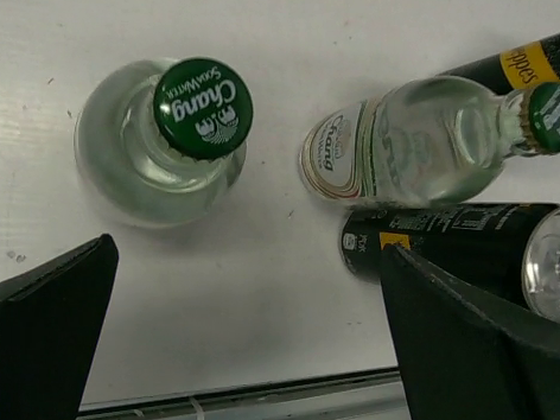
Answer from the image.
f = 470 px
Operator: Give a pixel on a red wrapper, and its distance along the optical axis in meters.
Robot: not in this picture
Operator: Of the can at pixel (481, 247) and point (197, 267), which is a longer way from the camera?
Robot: point (197, 267)
